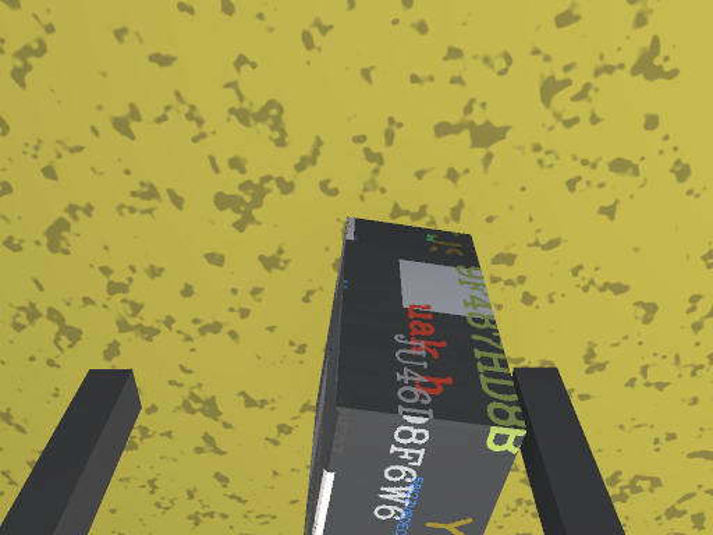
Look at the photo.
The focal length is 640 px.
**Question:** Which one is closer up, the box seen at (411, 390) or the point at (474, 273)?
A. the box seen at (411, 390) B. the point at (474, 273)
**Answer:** A.

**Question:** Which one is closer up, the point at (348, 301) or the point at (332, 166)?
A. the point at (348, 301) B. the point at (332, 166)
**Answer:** A.

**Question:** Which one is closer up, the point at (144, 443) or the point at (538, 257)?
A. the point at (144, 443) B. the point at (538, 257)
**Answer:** B.

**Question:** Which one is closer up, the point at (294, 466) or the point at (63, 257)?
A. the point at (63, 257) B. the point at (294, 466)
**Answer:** A.

